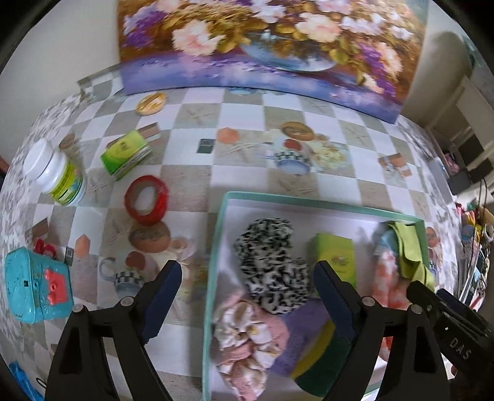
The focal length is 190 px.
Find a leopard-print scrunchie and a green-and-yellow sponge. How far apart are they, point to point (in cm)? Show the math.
Leopard-print scrunchie: pixel (272, 265), depth ≈ 13.9 cm
Green-and-yellow sponge: pixel (321, 361), depth ≈ 12.6 cm
Offset in the image plane ≈ 11.1 cm
Depth offset = 13.9 - 12.6 = 1.3 cm
Distance = sqrt(offset in the image plane^2 + depth offset^2) = sqrt(11.1^2 + 1.3^2) = 11.2 cm
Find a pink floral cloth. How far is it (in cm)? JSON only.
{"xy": [247, 336], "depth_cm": 13.2}
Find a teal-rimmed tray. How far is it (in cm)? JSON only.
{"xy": [309, 202], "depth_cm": 18.5}
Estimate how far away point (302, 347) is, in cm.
14.2
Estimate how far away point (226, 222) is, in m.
0.193
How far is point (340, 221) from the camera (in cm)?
20.6
